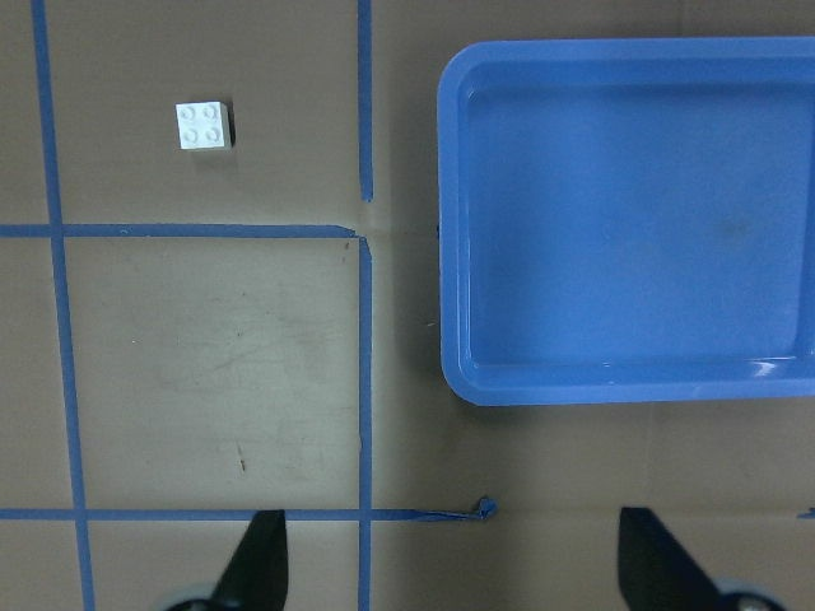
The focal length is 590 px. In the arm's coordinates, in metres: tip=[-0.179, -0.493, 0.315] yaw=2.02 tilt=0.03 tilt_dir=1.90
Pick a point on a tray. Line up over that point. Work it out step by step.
Tray: at (627, 232)
Spot straight below the gripper: (415, 333)
Offset right in the image ≈ 0.169 m
Offset up in the image ≈ 0.077 m
Image right, in the arm's axes = (cos(yaw), sin(yaw)) = (cos(2.02), sin(2.02)) = (-0.434, 0.901)
Image up, in the arm's axes = (-sin(yaw), cos(yaw)) = (-0.901, -0.434)
Move = offset right · image right + offset up · image up = 0.169 · (-0.434, 0.901) + 0.077 · (-0.901, -0.434) = (-0.143, 0.119) m
Goal = tip + move = (-0.179, -0.493) + (-0.143, 0.119) = (-0.322, -0.374) m
Length of the move = √((-0.143)² + 0.119²) = 0.186 m
Lined up before moving (within 0.02 m)? 0.186 ≥ 0.02, so no
